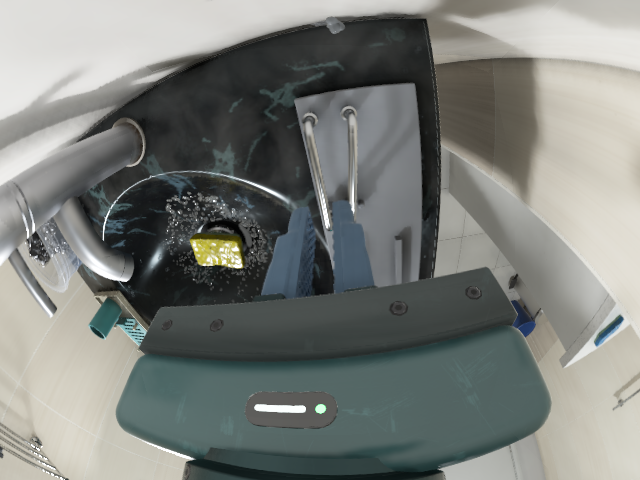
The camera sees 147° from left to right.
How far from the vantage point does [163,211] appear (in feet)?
1.042

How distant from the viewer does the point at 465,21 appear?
134 millimetres

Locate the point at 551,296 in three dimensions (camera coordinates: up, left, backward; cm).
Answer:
(-14.2, -58.2, -42.1)

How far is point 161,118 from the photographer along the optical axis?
0.180m

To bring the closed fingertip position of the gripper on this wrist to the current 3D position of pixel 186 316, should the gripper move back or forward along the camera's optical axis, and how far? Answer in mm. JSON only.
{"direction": "back", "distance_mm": 82}

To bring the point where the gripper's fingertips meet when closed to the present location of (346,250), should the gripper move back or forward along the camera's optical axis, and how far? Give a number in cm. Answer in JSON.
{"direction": "back", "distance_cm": 5.0}

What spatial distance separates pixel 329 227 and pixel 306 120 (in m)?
0.078

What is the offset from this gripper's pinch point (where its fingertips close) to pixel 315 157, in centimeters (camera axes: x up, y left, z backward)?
(3.9, 0.5, -0.1)

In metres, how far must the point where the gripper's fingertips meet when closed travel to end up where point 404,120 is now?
0.107

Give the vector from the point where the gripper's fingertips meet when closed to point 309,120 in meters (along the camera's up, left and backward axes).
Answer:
(0.063, 0.009, 0.005)

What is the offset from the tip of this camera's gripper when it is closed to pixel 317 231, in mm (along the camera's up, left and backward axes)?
(-5, 5, -97)

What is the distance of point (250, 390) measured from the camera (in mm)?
46

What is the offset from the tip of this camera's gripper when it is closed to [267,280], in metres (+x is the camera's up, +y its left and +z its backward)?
(-0.030, 0.023, 0.055)

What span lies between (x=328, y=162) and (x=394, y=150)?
56 mm

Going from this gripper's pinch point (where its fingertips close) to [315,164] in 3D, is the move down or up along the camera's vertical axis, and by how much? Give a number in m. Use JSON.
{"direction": "up", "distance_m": 0.035}

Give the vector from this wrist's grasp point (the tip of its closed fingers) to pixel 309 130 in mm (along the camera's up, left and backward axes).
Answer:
(54, 9, 8)

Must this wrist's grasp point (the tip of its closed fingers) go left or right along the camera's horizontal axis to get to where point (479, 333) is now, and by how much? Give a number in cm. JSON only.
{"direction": "right", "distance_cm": 3.4}

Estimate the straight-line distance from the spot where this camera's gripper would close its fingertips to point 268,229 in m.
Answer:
0.211

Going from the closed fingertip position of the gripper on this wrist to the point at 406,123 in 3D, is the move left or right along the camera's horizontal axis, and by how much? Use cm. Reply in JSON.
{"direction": "right", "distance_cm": 6.7}
